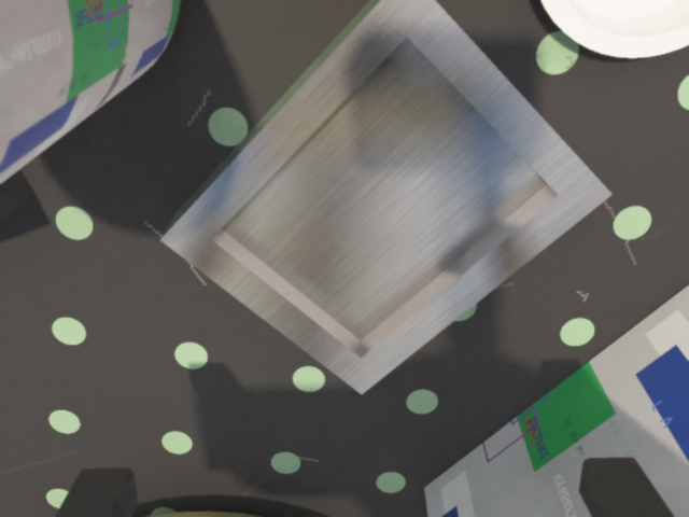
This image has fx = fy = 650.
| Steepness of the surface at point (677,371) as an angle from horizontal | 90° |
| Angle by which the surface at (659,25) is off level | 76° |
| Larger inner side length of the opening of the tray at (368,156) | 6.6 centimetres |
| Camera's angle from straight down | 28° |
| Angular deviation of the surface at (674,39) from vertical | 90° |
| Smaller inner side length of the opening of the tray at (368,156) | 5.1 centimetres |
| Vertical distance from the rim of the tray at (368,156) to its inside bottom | 0.8 centimetres |
